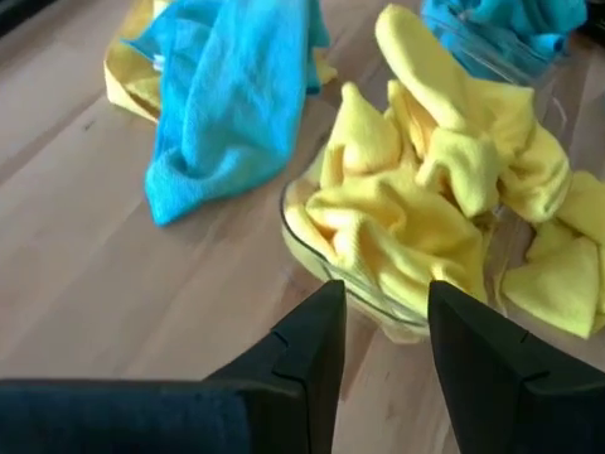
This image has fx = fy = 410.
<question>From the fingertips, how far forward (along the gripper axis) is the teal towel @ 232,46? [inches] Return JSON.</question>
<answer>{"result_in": 11.7}</answer>
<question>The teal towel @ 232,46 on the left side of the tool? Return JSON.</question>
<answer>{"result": true}</answer>
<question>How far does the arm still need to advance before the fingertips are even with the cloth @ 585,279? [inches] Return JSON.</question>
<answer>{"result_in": 10.3}</answer>
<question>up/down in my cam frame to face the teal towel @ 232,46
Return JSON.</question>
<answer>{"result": "up"}</answer>
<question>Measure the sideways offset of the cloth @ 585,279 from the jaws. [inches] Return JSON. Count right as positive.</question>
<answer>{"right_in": 8.5}</answer>
